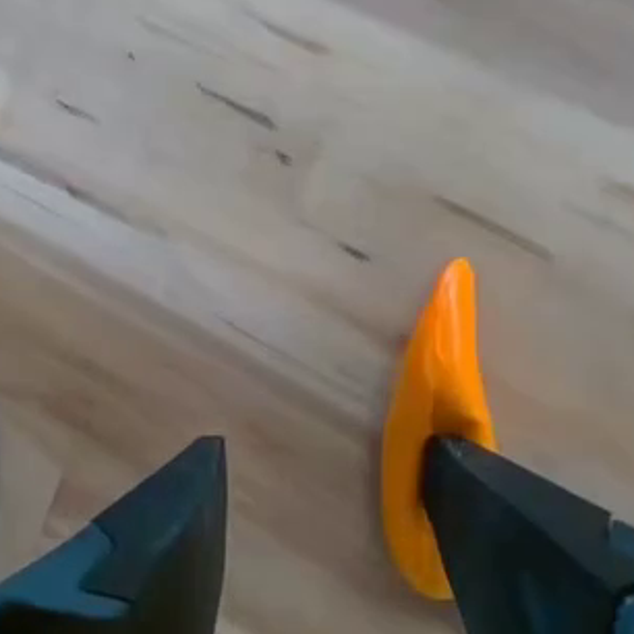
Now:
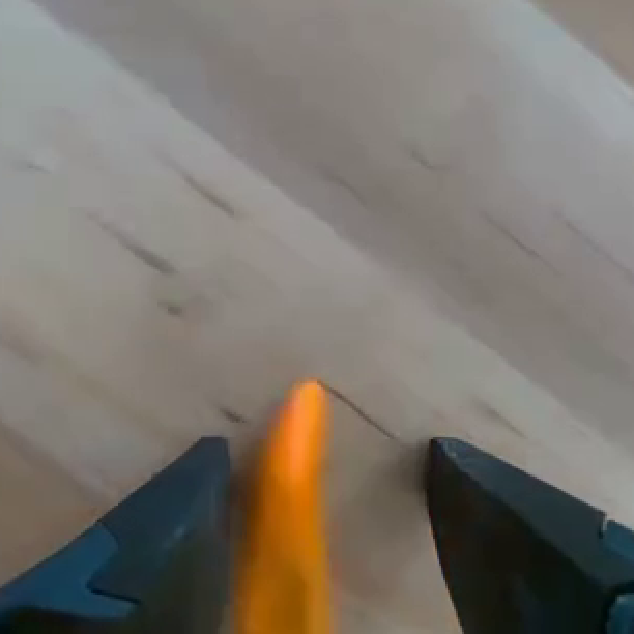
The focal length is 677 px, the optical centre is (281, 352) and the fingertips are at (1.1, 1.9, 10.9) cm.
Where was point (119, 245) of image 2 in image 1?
[226, 108]
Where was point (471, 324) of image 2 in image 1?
[595, 101]
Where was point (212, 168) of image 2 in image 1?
[292, 9]
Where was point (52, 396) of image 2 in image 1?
[185, 266]
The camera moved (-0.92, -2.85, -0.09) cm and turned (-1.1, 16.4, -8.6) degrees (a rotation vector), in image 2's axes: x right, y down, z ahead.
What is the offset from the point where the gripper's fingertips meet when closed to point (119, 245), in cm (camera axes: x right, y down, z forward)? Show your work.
In image 1: (226, 108)
Lens distortion: small
With the camera's turn undone = (226, 108) rotated by (1.1, -16.4, 8.6) degrees = (62, 57)
Parallax in y = 57 − 245 = -188 px
Pixels from centre = 57 − 352 = -295 px
Depth = (focal length × move down − pixels from centre × move ahead) ÷ parallax = (677 × (-2.85) − (-295) × (-0.09)) ÷ (-188) = (-1929.45 − 26.55) ÷ (-188) = -1956 ÷ (-188) = 10.4 cm
Right of the camera = (x − centre x) × depth ÷ focal length = (119 − 281) × 10.4 ÷ 677 = -2.5 cm
Down from the camera = (y − centre y) × depth ÷ focal length = (245 − 352) × 10.4 ÷ 677 = -1.6 cm
Offset = (right, down, depth) − fingertips = (-2.5, -1.6, 10.4) − (1.1, 1.9, 10.9) = (-3.6, -3.5, -0.5) cm
Between the fingers? no
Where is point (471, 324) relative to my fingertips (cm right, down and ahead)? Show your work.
In image 1: (595, 101)
Lens distortion: small
With the camera's turn undone = (595, 101) rotated by (1.1, -16.4, 8.6) degrees = (415, 141)
Parallax in y = 141 − 324 = -183 px
Pixels from centre = 141 − 352 = -211 px
Depth = (focal length × move down − pixels from centre × move ahead) ÷ parallax = (677 × (-2.85) − (-211) × (-0.09)) ÷ (-183) = (-1929.45 − 18.99) ÷ (-183) = -1948.44 ÷ (-183) = 10.6 cm
Right of the camera = (x − centre x) × depth ÷ focal length = (471 − 281) × 10.6 ÷ 677 = 3.0 cm
Down from the camera = (y − centre y) × depth ÷ focal length = (324 − 352) × 10.6 ÷ 677 = -0.4 cm
Offset = (right, down, depth) − fingertips = (3.0, -0.4, 10.6) − (1.1, 1.9, 10.9) = (1.9, -2.3, -0.3) cm
Between the fingers? no
